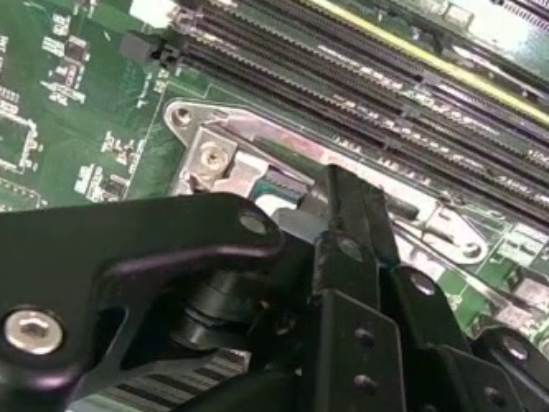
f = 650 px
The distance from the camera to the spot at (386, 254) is 0.13 m.
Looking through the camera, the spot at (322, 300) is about 0.10 m away.
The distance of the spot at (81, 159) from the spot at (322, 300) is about 0.12 m.
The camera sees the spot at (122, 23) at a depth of 0.18 m.
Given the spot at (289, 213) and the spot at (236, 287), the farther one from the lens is the spot at (289, 213).
